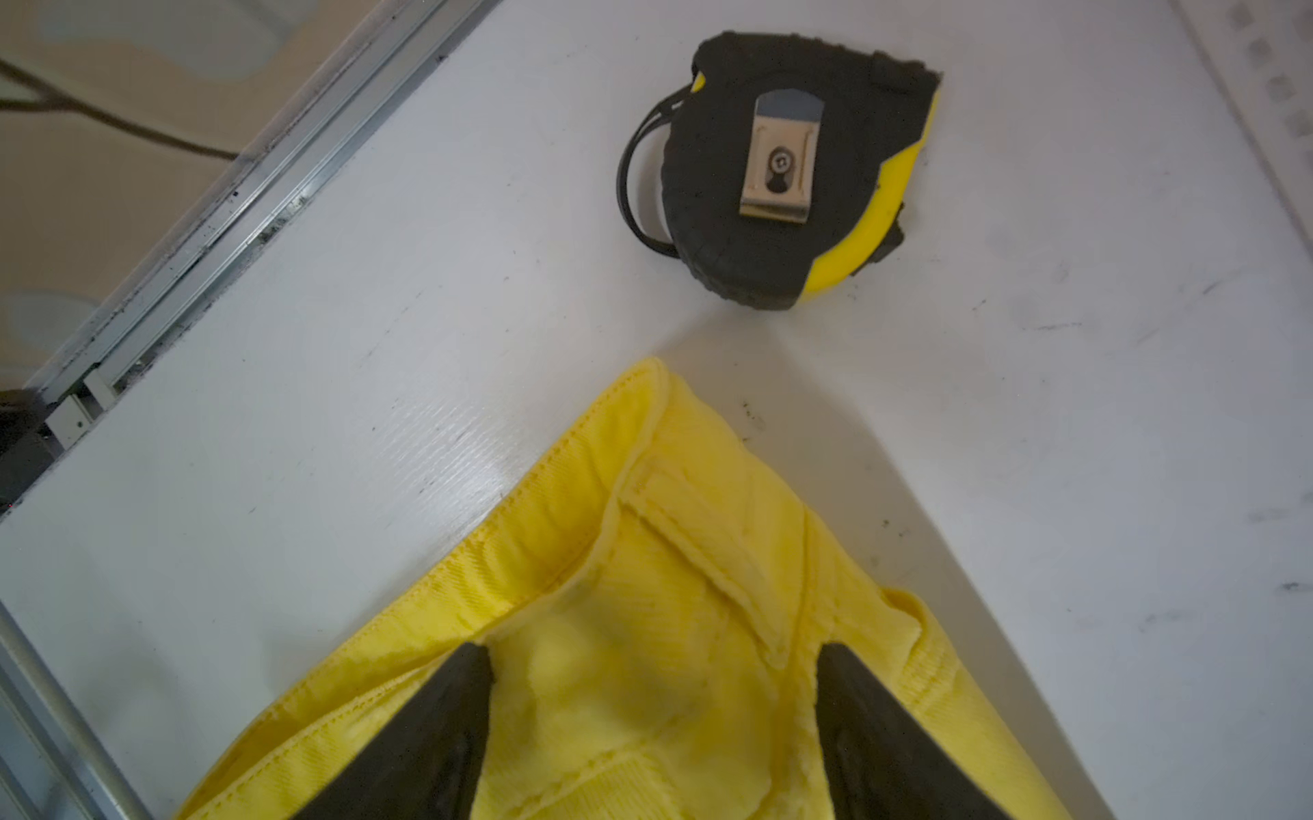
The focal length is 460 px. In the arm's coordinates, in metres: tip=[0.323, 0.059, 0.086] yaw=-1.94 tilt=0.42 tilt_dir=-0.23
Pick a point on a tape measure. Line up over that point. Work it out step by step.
Tape measure: pixel (800, 121)
Spot straight below the gripper: (664, 542)
Gap right in the picture: about 0.039 m
Gap up in the picture: about 0.123 m
Picture right, in the arm's axes = (cos(yaw), sin(yaw)) = (cos(-1.94), sin(-1.94)) = (-0.361, -0.933)
Picture up, in the arm's axes = (-sin(yaw), cos(yaw)) = (0.933, -0.361)
Move = gap right * picture right + gap up * picture up = 0.039 * (-0.361, -0.933) + 0.123 * (0.933, -0.361) = (0.101, -0.081) m
Target = tip + move = (0.323, 0.059) + (0.101, -0.081) = (0.424, -0.022) m
Length of the move = sqrt(0.101^2 + (-0.081)^2) = 0.129 m
Already lined up (within 0.02 m)? 0.129 >= 0.02, so no
